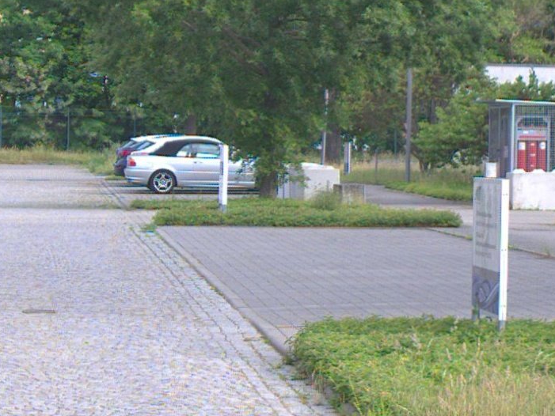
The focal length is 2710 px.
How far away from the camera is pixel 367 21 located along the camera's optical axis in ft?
179

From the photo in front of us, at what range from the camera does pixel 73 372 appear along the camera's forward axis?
18655 millimetres

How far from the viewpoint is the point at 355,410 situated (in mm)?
16752

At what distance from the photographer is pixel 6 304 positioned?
25.4m

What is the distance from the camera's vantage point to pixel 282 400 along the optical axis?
685 inches

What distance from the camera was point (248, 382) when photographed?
18.5m

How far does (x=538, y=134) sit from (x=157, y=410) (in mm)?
43060

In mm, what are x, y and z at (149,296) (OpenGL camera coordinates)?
(-1279, -883, -27072)

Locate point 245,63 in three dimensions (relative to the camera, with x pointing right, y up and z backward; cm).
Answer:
(-69, 316, -5980)

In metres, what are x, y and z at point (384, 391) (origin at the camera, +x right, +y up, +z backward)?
(0.63, -1.08, -16.11)

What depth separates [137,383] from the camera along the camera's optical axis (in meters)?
17.9

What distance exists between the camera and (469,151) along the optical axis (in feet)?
235

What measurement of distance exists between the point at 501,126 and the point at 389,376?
54.0 m

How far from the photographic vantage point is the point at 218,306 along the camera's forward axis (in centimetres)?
2633
